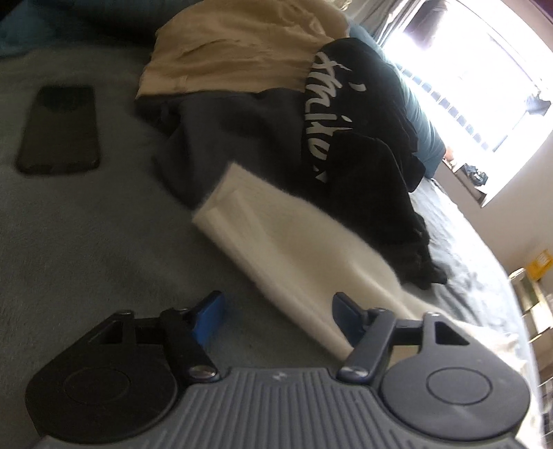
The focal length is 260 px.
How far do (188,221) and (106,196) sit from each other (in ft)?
0.206

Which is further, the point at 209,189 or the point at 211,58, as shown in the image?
the point at 211,58

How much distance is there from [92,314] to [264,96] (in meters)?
0.237

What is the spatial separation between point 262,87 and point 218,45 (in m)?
0.093

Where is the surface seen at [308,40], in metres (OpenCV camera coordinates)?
(0.039, -0.257, 0.264)

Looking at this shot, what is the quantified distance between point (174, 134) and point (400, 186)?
207 mm

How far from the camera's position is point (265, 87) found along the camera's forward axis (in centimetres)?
24.4

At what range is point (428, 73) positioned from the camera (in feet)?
6.006

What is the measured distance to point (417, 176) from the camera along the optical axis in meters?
0.307

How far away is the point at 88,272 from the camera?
11.2 cm

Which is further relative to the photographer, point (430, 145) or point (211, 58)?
point (430, 145)

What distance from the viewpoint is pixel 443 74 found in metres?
1.749

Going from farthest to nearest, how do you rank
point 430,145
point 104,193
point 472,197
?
point 472,197, point 430,145, point 104,193

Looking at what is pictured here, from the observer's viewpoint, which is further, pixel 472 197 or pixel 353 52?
pixel 472 197

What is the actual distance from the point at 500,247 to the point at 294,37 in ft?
7.480

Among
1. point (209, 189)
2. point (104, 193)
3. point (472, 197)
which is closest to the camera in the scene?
point (104, 193)

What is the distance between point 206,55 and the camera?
24.6 centimetres

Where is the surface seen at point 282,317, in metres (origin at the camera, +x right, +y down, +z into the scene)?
(0.002, 0.049, 0.153)

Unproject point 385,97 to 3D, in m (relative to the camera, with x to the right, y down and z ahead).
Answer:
(0.124, -0.163, 0.251)

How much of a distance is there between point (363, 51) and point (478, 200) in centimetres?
204.1

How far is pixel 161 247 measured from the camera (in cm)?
14.8

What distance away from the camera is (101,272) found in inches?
4.58

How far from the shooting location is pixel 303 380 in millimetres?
59
